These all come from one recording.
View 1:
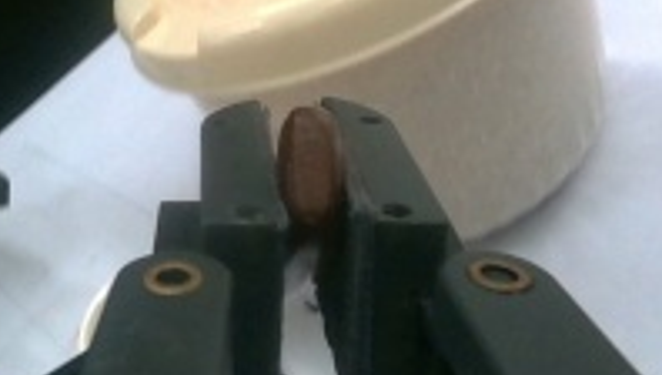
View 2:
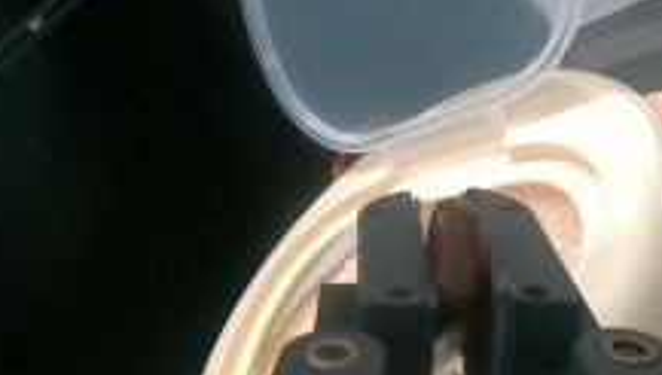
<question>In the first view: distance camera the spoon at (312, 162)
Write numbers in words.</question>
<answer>nine centimetres</answer>
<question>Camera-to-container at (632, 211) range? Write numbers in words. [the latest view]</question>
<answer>sixteen centimetres</answer>
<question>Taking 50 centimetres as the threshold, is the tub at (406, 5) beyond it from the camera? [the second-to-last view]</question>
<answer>no</answer>
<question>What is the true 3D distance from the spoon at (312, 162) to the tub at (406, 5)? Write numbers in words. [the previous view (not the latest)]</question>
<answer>fourteen centimetres</answer>
